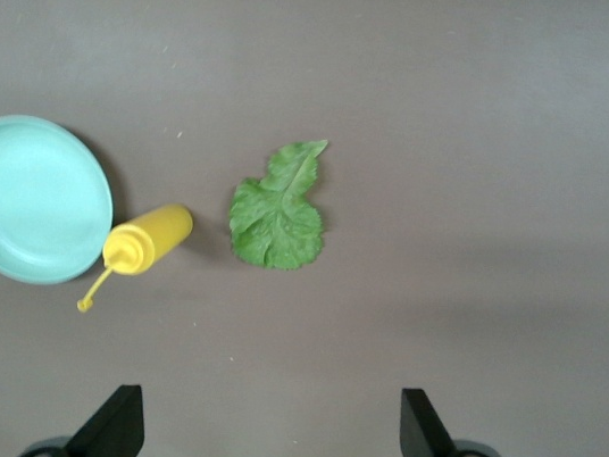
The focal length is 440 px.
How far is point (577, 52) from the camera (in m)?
0.476
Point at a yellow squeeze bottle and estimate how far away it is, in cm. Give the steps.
Pixel: (144, 239)
Opposite edges: (113, 230), (141, 272)
Apparent size = √((141 - 113)² + (272 - 230)²) = 50 px
True size ≈ 4.7 cm
Depth = focal length × true size / apparent size = 440 × 4.7 / 50 = 41.4 cm
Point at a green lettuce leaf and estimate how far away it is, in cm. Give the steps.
Pixel: (275, 225)
Opposite edges: (274, 267), (280, 149)
Apparent size = √((280 - 274)² + (267 - 149)²) = 118 px
True size ≈ 14.3 cm
Depth = focal length × true size / apparent size = 440 × 14.3 / 118 = 53.3 cm
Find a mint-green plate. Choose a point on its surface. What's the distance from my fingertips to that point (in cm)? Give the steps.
Where the fingertips would meet: at (276, 398), depth ≈ 16.4 cm
Mint-green plate: at (27, 188), depth ≈ 53.7 cm
Ahead = object depth - fingertip depth = 53.7 - 16.4 = 37.3 cm
Right of the fingertips ≈ -33.1 cm
Down from the fingertips ≈ -12.2 cm
Distance = √(ahead² + right² + down²) = √(37.3² + (-33.1)² + (-12.2)²) = 51.3 cm
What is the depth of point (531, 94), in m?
0.489
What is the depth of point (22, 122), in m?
0.504
